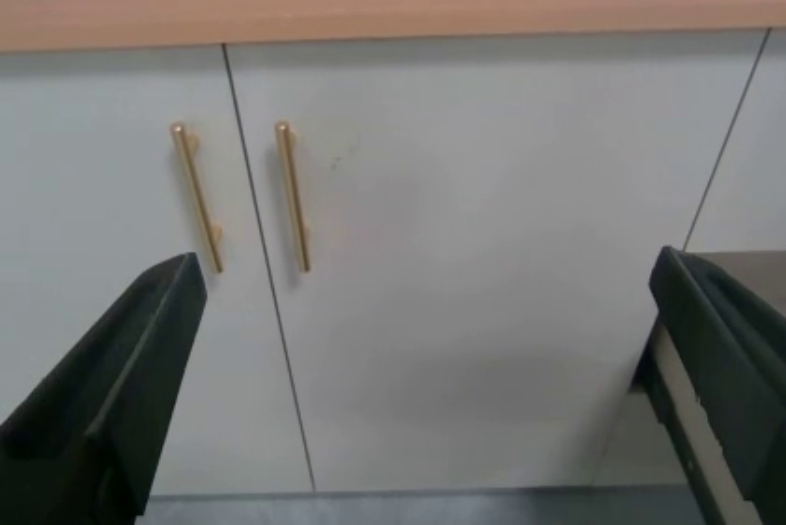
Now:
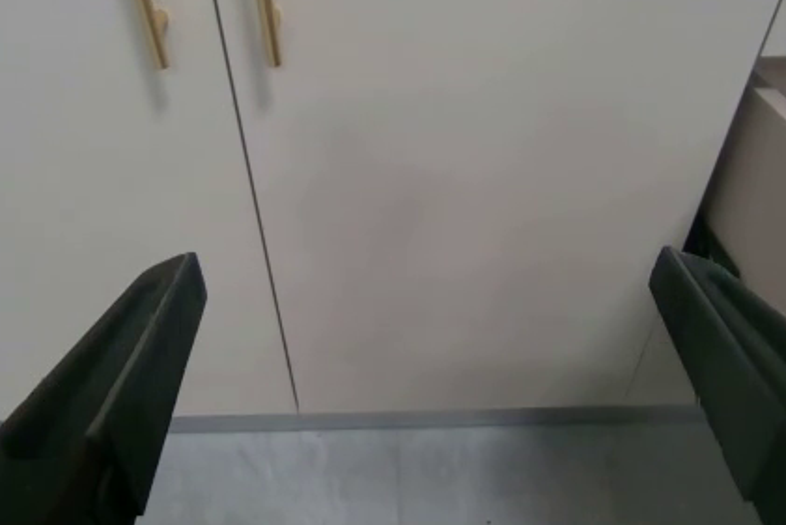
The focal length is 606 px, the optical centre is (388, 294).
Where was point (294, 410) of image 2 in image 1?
[310, 489]
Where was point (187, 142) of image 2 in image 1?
[232, 309]
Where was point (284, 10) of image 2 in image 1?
[312, 226]
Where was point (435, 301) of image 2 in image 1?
[431, 412]
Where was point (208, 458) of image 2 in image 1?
[234, 523]
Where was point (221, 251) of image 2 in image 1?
[255, 379]
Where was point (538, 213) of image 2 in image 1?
[515, 352]
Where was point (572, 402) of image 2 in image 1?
[548, 482]
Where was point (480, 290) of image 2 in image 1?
[468, 404]
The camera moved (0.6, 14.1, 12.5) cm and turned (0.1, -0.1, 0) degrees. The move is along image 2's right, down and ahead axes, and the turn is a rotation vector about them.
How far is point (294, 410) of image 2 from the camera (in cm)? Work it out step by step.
Match in image 1: (310, 489)
Lens distortion: small
Corrected for the turn = (310, 489) rotated by (-0.1, 0.1, 0) degrees = (311, 490)
Disparity in y = 490 - 410 = 80 px
Pixels from centre = 490 - 294 = 196 px
Depth = (focal length * move down - pixels from centre * move ahead) / disparity = (606 * 14.1 - 196 * 12.5) / 80 = (8544.6 - 2450) / 80 = 6094.6 / 80 = 76.2 cm
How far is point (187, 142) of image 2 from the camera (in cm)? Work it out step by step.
Match in image 1: (232, 309)
Lens distortion: small
Corrected for the turn = (232, 309) rotated by (-0.1, 0.1, 0) degrees = (233, 310)
Disparity in y = 310 - 142 = 168 px
Pixels from centre = 310 - 294 = 16 px
Depth = (focal length * move down - pixels from centre * move ahead) / disparity = (606 * 14.1 - 16 * 12.5) / 168 = (8544.6 - 200) / 168 = 8344.6 / 168 = 49.7 cm
